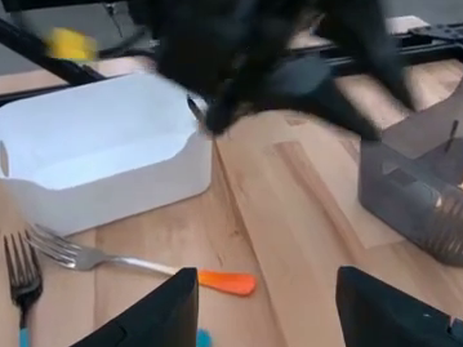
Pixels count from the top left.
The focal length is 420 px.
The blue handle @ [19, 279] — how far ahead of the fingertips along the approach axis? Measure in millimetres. ~212 millimeters
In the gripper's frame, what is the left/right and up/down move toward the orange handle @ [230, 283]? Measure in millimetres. 14 millimeters left; 119 millimeters down
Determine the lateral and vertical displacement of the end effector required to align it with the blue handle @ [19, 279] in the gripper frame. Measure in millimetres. 192 millimeters left; 123 millimeters down
